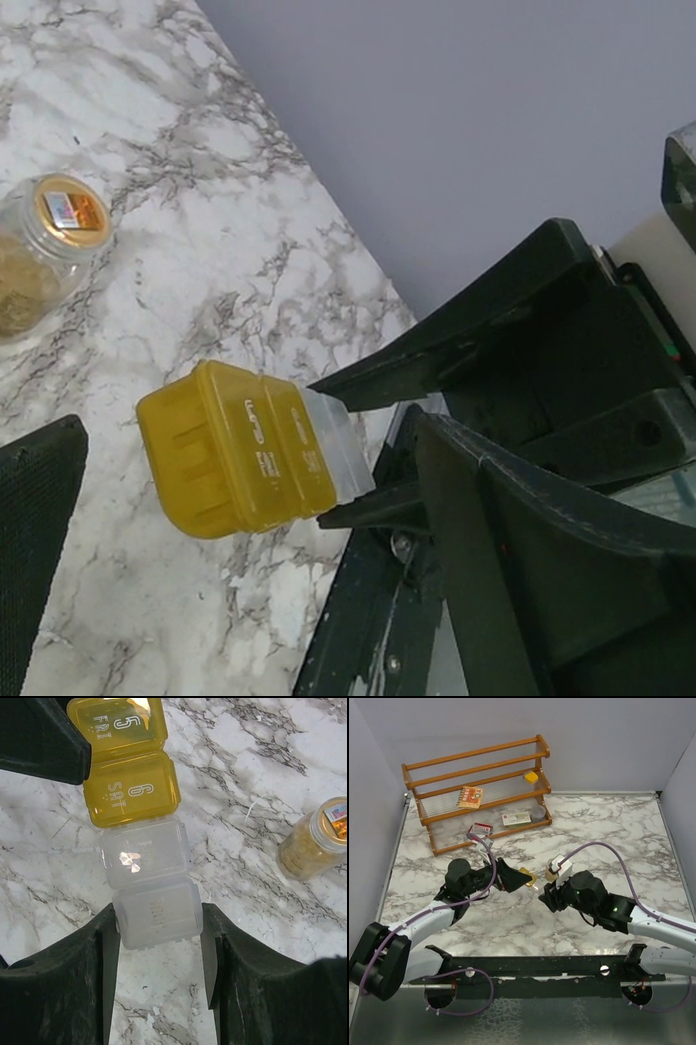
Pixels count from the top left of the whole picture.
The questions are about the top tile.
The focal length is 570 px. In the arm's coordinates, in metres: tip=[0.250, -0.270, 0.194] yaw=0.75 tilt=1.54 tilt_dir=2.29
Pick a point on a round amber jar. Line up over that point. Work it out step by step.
Round amber jar: pixel (26, 258)
Going straight down, the gripper lands at: (250, 426)
Error right in the image ≈ -0.040 m
Error up in the image ≈ 0.114 m
Image right, in the arm's axes = (cos(yaw), sin(yaw)) = (cos(0.75), sin(0.75)) = (0.732, 0.682)
Image up, in the arm's axes = (-sin(yaw), cos(yaw)) = (-0.682, 0.732)
Move = error right × image right + error up × image up = -0.040 × (0.732, 0.682) + 0.114 × (-0.682, 0.732) = (-0.107, 0.056) m
New position = tip + move = (0.250, -0.270) + (-0.107, 0.056) = (0.143, -0.214) m
Distance to move = √((-0.107)² + 0.056²) = 0.121 m
Lined up already (within 0.02 m)? 0.121 ≥ 0.02, so no
